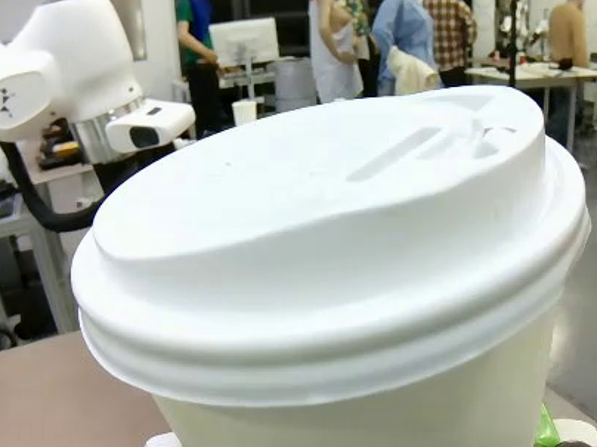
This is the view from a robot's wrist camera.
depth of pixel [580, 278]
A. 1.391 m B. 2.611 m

B

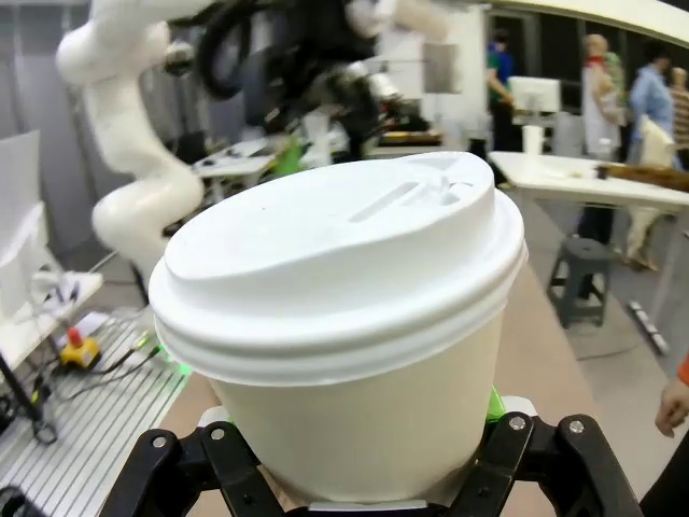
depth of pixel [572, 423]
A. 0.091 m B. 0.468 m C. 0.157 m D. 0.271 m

A

